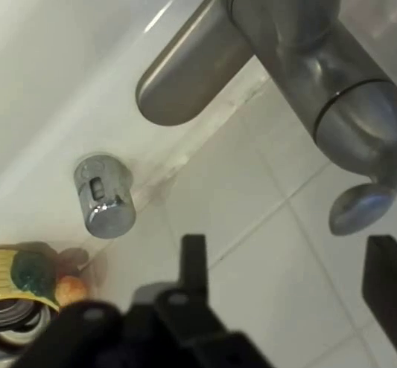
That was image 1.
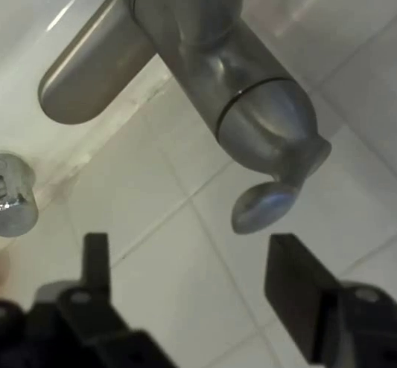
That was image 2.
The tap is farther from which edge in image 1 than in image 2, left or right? left
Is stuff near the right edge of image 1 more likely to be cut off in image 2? no
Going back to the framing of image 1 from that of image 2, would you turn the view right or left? left
